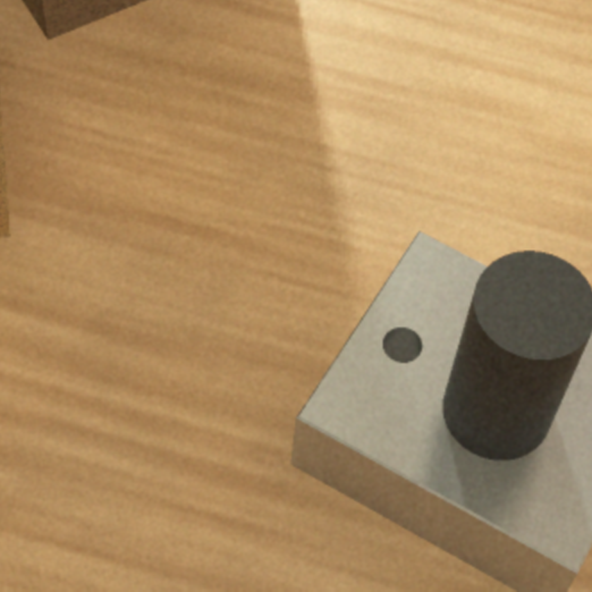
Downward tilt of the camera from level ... 60 degrees
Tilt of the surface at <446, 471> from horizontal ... 0 degrees
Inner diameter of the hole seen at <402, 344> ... 0.8 centimeters
